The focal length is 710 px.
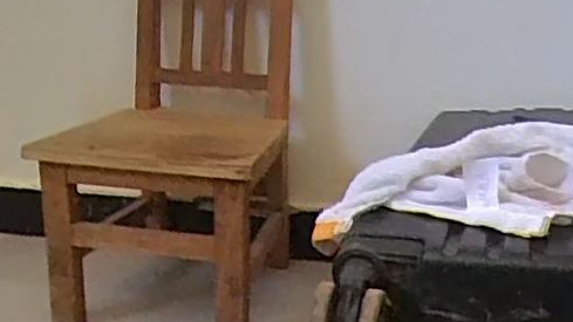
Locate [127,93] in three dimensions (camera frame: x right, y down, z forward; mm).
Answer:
(-273, -117, 1240)

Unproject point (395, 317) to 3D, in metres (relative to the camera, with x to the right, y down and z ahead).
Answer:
(0.084, 0.121, 0.547)

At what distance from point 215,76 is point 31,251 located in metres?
0.530

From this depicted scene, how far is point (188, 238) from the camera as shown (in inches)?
36.01

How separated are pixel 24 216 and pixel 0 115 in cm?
20.7

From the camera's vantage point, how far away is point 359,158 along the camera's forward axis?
136.5 centimetres

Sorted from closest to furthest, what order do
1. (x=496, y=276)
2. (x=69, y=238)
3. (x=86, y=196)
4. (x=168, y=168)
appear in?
1. (x=496, y=276)
2. (x=168, y=168)
3. (x=69, y=238)
4. (x=86, y=196)

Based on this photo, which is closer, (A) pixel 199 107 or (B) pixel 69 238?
(B) pixel 69 238

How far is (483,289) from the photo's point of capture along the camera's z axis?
519mm

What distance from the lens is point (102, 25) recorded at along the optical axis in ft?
3.993

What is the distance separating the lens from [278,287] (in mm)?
1080

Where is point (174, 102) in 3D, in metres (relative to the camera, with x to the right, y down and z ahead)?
(-0.191, -0.100, 1.227)

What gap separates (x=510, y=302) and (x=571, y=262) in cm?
5.3

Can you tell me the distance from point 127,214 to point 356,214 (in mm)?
623

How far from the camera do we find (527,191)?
0.590 meters

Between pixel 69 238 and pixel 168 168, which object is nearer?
pixel 168 168

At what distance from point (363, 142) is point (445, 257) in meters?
0.773

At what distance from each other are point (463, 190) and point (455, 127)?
0.520 metres

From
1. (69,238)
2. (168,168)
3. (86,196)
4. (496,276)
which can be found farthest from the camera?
(86,196)

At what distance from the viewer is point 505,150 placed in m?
0.629

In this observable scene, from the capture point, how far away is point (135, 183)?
93.1 centimetres

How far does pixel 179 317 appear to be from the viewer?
1015 millimetres

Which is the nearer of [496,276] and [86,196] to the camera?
[496,276]
